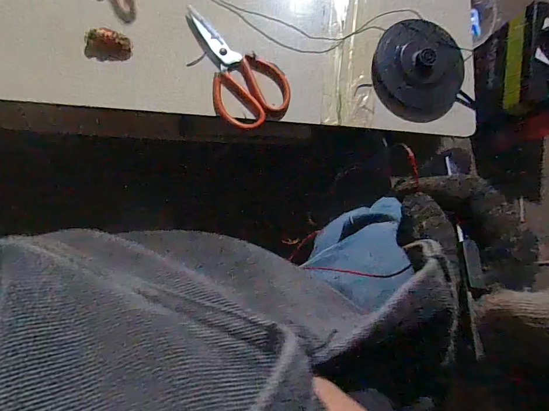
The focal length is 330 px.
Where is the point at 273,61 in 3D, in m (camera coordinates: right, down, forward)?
(-0.002, -0.213, 0.488)

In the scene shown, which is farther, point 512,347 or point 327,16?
point 327,16

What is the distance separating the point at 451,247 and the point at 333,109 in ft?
1.073

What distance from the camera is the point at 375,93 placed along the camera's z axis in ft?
1.614

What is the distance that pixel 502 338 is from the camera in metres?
0.123

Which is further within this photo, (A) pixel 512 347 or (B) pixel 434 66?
(B) pixel 434 66

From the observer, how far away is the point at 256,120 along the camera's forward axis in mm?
468

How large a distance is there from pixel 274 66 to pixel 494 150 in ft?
2.339

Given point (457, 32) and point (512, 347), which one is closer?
point (512, 347)

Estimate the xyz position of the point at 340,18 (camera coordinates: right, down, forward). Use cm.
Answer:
(9.9, -28.1, 49.8)

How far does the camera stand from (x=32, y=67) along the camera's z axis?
45.6 centimetres

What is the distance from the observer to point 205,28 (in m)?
0.470

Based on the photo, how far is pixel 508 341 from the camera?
0.397ft

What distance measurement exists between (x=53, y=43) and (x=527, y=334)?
0.588 m

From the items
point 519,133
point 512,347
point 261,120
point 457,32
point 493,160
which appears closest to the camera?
point 512,347

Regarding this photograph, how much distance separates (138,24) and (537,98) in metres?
0.857

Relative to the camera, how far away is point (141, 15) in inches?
18.74

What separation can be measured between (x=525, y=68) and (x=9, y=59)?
1.031m

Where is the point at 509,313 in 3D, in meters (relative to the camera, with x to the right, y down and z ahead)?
(0.089, 0.041, 0.125)

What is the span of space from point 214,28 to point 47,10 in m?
0.227

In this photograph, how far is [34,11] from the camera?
1.485ft

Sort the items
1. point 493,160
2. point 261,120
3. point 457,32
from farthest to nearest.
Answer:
point 493,160 → point 457,32 → point 261,120

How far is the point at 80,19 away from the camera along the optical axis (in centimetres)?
45.8
